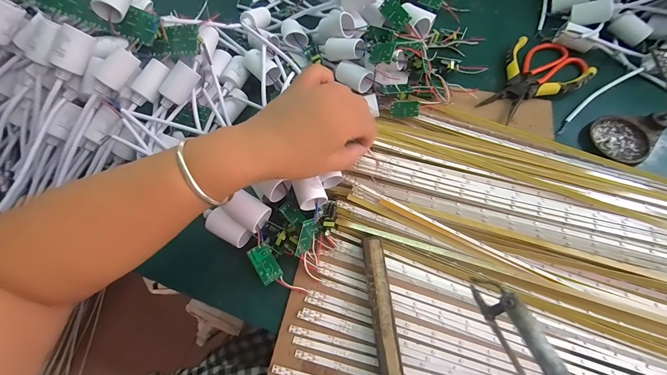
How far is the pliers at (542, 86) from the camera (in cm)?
38.0
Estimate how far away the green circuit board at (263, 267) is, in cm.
29.2
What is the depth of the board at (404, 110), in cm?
35.6
